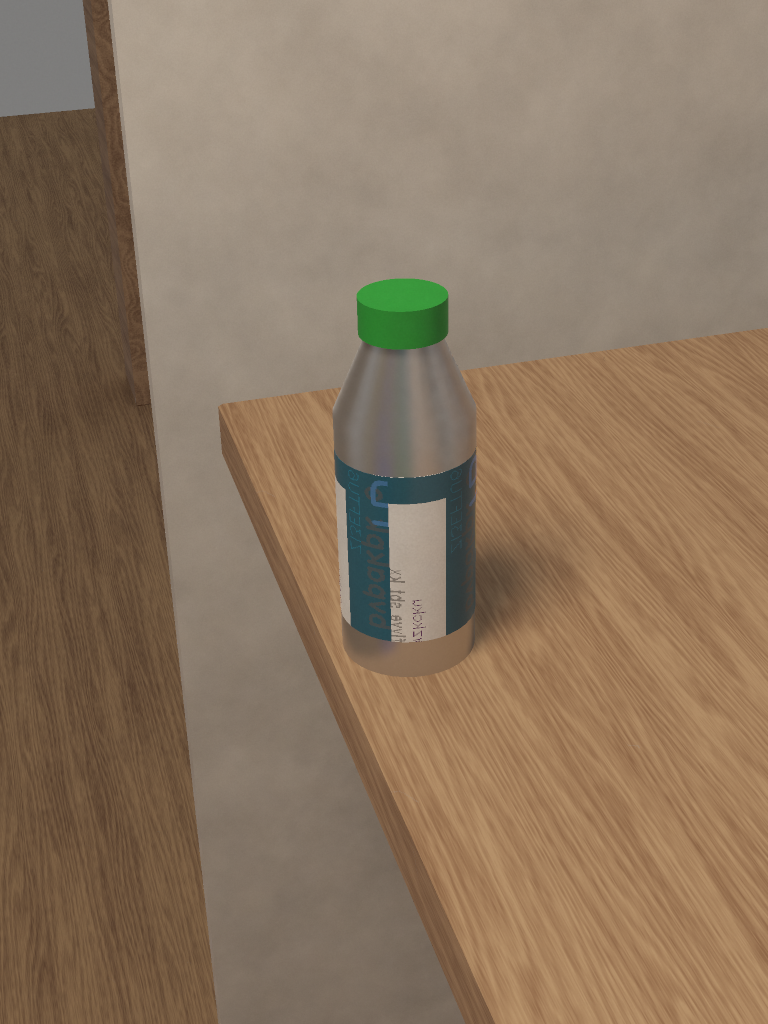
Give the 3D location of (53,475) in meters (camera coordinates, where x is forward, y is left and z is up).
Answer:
(2.610, 0.569, 0.063)

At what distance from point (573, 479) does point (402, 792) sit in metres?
0.223

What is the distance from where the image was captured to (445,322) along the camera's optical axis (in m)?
0.493

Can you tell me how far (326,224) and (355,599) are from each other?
44.9cm

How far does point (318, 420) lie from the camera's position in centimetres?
72.4

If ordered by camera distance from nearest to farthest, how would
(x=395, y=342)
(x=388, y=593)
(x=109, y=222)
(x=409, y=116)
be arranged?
(x=395, y=342) → (x=388, y=593) → (x=409, y=116) → (x=109, y=222)

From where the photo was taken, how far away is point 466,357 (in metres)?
1.002

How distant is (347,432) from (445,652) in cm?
9.1

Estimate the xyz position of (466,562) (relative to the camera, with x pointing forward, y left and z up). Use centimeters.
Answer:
(52.9, -2.9, -1.8)

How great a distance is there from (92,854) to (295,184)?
108.7 cm

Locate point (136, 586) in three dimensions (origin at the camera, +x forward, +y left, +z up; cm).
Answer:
(228.9, 37.4, -11.3)

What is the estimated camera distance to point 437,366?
0.495m

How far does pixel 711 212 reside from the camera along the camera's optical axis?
3.285ft

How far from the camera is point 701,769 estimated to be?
491mm

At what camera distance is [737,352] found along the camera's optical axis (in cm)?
78.3

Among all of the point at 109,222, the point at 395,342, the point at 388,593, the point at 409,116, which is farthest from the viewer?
the point at 109,222

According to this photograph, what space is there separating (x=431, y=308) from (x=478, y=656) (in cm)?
13.6

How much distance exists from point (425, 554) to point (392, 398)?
0.057m

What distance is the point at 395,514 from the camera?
50.7 cm

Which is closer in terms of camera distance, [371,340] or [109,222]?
[371,340]

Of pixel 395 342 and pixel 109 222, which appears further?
pixel 109 222

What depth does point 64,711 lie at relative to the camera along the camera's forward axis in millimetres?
2019
